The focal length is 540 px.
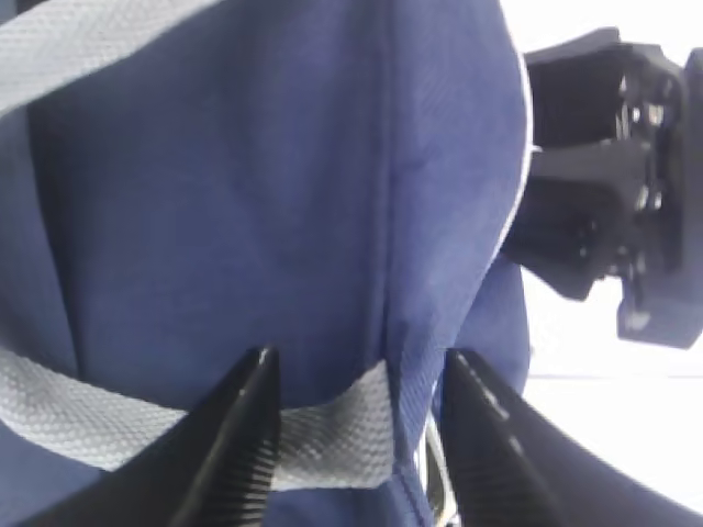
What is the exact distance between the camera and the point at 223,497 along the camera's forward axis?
7.6cm

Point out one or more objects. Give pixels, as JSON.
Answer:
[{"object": "grey webbing handle", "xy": [111, 422]}]

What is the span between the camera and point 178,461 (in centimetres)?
7.5

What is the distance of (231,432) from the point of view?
8.4cm

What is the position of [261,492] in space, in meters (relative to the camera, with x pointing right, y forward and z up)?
(-0.017, 0.102, -0.046)

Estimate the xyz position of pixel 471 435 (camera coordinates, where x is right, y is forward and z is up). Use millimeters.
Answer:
(21, 96, -34)

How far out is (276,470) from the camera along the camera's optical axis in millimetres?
113

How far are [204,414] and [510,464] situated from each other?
0.048 m

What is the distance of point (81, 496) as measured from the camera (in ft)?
0.219

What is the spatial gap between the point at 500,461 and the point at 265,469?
0.047m

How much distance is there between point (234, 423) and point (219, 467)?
1.1 cm

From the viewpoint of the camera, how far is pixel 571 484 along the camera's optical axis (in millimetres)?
69

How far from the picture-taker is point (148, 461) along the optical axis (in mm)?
75

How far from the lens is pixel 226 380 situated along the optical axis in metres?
0.100

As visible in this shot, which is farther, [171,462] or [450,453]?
[450,453]
